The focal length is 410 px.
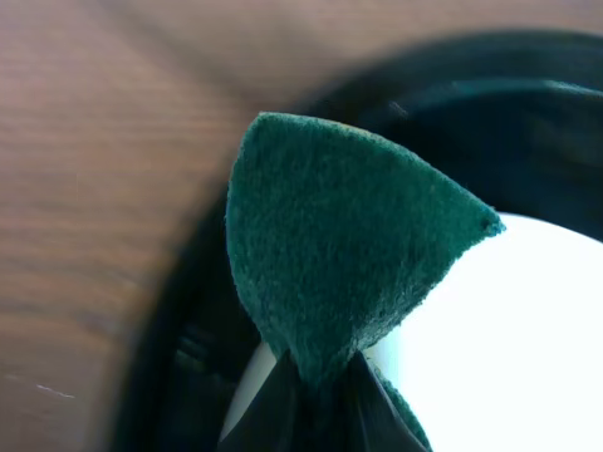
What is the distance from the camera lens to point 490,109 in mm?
183

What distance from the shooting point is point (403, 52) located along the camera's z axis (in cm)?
19.8

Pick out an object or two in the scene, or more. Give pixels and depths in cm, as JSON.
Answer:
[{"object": "green sponge", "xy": [343, 251], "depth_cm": 8.4}]

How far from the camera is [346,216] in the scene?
8.5 centimetres

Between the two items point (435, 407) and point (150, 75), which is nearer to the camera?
point (435, 407)

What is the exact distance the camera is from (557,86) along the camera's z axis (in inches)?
7.36

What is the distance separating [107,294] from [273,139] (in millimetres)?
97

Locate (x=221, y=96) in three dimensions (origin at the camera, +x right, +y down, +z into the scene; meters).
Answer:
(-0.034, -0.057, 0.180)

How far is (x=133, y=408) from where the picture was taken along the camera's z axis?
0.134 meters

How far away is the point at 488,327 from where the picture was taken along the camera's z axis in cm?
15.5

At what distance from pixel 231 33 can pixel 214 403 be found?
0.158 metres

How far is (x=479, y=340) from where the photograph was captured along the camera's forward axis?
0.505ft

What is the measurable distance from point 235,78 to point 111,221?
81 millimetres

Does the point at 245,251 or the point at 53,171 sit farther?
the point at 53,171

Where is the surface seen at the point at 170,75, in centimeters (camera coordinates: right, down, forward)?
(-5.7, -6.5, 18.0)

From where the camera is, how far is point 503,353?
0.153m

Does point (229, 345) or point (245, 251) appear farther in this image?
point (229, 345)

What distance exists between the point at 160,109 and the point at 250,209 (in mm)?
106
